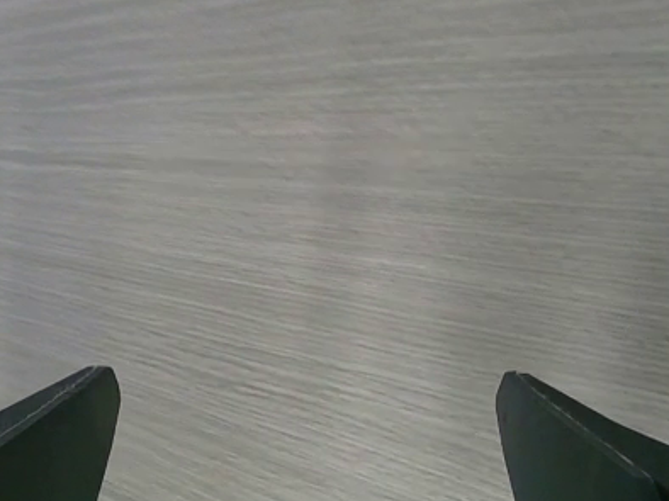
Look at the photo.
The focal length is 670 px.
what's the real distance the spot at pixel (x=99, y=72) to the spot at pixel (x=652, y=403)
Roughly 13.2 inches.

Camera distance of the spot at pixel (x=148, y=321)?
It's 14.4 inches away.

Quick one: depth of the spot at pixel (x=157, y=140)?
About 14.3 inches.

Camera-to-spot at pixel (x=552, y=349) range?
Depth: 9.6 inches.

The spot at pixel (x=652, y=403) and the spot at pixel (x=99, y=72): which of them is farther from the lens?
The spot at pixel (x=99, y=72).

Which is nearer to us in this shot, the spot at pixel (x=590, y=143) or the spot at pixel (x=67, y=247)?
The spot at pixel (x=590, y=143), by the look of it.

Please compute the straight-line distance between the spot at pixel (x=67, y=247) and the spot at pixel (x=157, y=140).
That's roughly 4.0 inches.

